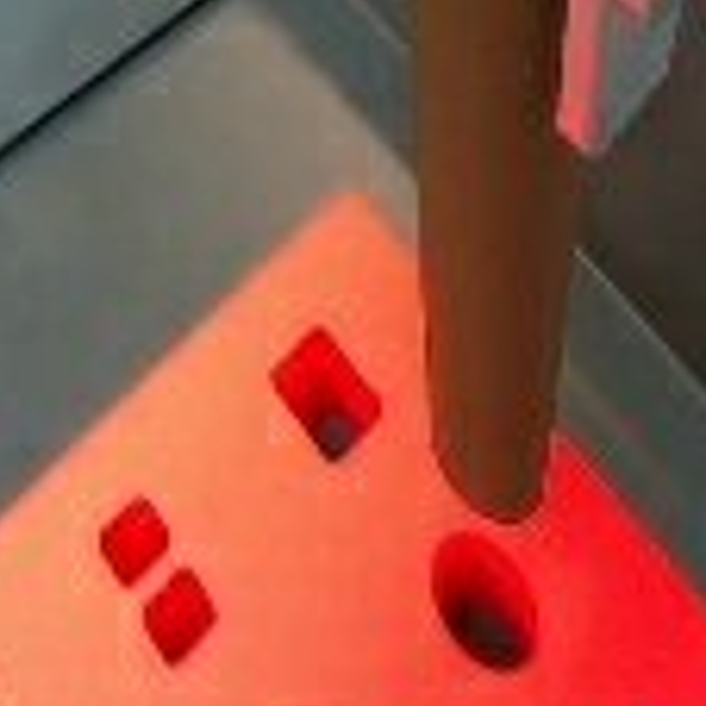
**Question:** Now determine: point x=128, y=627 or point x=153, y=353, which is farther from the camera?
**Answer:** Point x=153, y=353.

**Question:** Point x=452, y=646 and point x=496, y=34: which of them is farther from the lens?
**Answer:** Point x=452, y=646.

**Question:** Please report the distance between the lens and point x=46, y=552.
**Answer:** 32.3 cm.

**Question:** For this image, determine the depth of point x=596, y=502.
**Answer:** 31.3 cm.

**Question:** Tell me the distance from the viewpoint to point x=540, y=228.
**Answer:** 16.8 cm.

